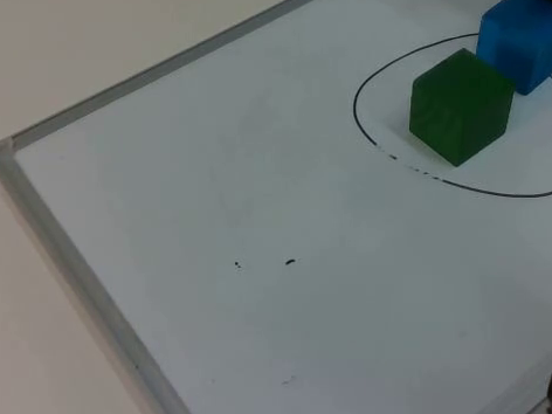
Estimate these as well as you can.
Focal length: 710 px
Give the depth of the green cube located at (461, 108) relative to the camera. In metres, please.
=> Around 0.465 metres.
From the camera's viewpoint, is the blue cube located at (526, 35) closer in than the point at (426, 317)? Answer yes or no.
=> No.
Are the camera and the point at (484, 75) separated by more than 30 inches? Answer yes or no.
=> No.
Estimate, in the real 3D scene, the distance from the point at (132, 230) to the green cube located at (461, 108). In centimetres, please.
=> approx 23.5 centimetres
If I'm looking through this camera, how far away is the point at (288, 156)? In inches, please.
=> Maybe 20.7 inches.
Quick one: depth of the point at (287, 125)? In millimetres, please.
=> Roughly 546 millimetres from the viewpoint.
